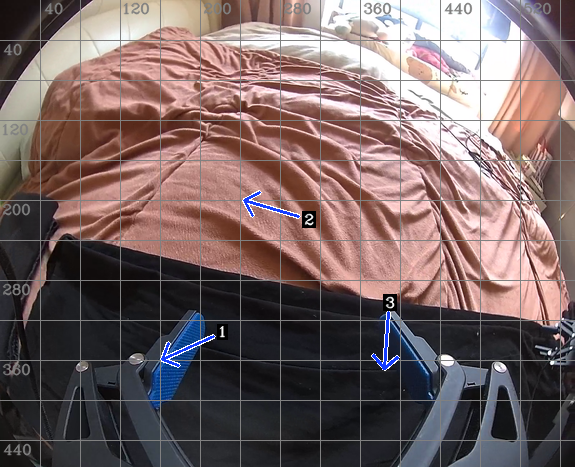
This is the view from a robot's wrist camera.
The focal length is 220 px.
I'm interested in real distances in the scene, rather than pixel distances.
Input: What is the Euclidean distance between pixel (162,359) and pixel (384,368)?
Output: 6.6 inches.
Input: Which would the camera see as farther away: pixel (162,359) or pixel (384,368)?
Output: Pixel (384,368).
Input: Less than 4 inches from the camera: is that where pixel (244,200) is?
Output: No.
